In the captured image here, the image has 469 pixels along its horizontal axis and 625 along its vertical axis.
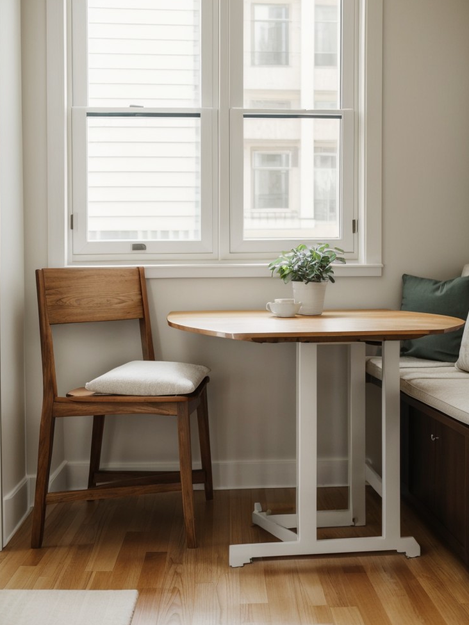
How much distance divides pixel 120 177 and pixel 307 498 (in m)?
1.57

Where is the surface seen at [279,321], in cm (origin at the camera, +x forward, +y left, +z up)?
(193, -15, -3)

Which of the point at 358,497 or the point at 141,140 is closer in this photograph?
the point at 358,497

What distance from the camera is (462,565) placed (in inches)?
70.8

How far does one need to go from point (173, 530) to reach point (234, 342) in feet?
2.71

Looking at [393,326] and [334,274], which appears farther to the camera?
[334,274]

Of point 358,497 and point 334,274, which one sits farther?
point 334,274

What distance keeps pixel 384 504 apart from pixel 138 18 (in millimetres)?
2216

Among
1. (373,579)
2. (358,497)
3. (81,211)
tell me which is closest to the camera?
(373,579)

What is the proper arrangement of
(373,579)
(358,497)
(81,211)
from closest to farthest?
1. (373,579)
2. (358,497)
3. (81,211)

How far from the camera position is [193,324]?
6.14ft

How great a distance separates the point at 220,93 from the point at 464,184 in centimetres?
117

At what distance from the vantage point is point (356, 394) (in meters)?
2.10

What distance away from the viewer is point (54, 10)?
7.70ft

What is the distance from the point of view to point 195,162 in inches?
99.3

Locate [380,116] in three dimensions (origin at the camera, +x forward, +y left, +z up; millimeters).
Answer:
(2483, -646, 864)

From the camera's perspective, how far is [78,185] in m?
2.48

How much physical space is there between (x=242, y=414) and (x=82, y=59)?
1.71m

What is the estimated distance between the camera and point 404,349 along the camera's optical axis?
7.94 ft

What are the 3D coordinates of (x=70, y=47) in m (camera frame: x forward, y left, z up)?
(2.44, 0.71, 1.15)

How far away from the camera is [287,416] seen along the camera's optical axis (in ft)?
8.29

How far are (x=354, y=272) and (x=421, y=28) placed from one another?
1117 millimetres

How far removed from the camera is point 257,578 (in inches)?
68.6
